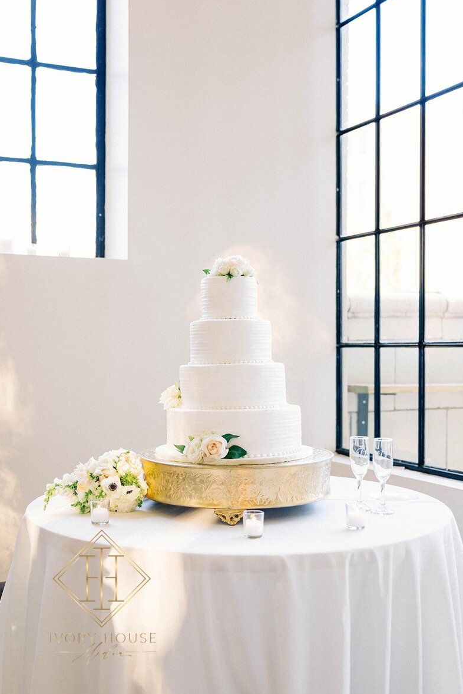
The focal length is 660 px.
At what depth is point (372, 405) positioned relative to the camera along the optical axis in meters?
3.89

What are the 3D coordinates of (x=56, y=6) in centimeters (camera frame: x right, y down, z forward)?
(-101, -197, 386)

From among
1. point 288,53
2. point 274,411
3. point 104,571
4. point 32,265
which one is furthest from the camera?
point 288,53

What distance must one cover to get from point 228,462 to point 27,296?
182 cm

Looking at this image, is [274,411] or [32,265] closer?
[274,411]

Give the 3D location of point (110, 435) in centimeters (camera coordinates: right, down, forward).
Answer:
(-65, 48, 359)

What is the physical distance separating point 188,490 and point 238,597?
46cm

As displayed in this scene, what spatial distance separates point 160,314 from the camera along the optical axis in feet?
12.1

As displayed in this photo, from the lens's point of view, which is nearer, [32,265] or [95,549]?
[95,549]

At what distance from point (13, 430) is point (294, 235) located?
1.97m

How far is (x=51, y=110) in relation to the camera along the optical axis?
3.85 meters

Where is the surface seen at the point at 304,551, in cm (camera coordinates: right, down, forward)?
(19, 52, 168)

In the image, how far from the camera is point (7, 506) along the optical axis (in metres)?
3.39

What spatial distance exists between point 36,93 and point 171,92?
2.56ft

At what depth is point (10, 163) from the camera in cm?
374

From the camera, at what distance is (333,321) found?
13.7 feet

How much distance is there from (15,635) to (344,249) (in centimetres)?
292

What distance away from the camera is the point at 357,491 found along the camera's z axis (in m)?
2.42

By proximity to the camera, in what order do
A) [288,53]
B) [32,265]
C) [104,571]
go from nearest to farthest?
[104,571], [32,265], [288,53]

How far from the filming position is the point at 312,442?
4.09 metres

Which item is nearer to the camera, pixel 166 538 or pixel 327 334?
pixel 166 538

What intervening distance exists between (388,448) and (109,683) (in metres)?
1.07

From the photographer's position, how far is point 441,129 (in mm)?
3389
